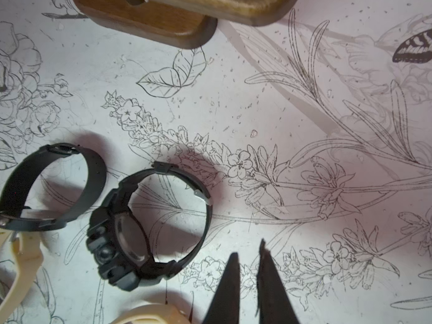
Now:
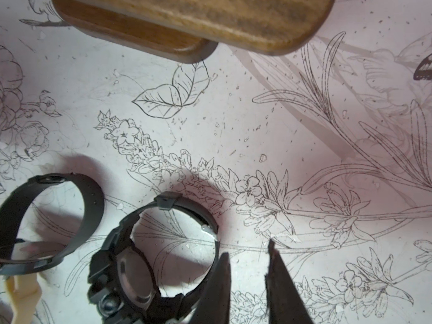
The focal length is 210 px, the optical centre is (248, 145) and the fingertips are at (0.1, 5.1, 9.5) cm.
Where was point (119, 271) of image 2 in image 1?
[116, 228]
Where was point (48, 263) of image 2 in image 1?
[52, 224]
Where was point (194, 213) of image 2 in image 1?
[187, 179]
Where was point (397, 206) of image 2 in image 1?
[381, 179]
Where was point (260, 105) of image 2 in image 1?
[252, 85]
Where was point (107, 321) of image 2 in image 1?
[102, 268]
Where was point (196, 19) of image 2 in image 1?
out of view
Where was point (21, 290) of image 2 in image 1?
[25, 253]
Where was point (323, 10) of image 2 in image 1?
out of view
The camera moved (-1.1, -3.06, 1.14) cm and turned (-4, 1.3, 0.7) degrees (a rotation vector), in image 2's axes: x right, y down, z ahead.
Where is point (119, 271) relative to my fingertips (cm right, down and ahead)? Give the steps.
Same point in image 1: (116, 228)
Lens distortion: small
With the camera's turn undone = (116, 228) rotated by (4, -1.3, -0.7) degrees = (114, 214)
Shift in y = 214 - 271 = -57 px
Pixels from centre = 214 - 145 = 69 px
Depth = (focal length · move down - pixels from centre · move ahead) / shift = (210 · (-3.06) - 69 · 1.14) / (-57) = (-642.6 - 78.66) / (-57) = -721.26 / (-57) = 12.7 cm
Right of the camera ≈ -7.8 cm
Down from the camera ≈ 7.1 cm
Offset = (right, down, depth) - fingertips = (-7.8, 7.1, 12.7) - (0.1, 5.1, 9.5) = (-7.9, 2.0, 3.2) cm
Between the fingers? no
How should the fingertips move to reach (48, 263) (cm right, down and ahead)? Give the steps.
Same point in image 1: (52, 224)
Lens distortion: small
With the camera's turn undone = (52, 224) rotated by (4, -1.3, -0.7) degrees = (49, 212)
Shift in y = 212 - 263 = -51 px
Pixels from centre = 212 - 145 = 67 px
Depth = (focal length · move down - pixels from centre · move ahead) / shift = (210 · (-3.06) - 67 · 1.14) / (-51) = (-642.6 - 76.38) / (-51) = -718.98 / (-51) = 14.1 cm
Right of the camera ≈ -13.4 cm
Down from the camera ≈ 7.4 cm
Offset = (right, down, depth) - fingertips = (-13.4, 7.4, 14.1) - (0.1, 5.1, 9.5) = (-13.5, 2.3, 4.6) cm
Between the fingers? no
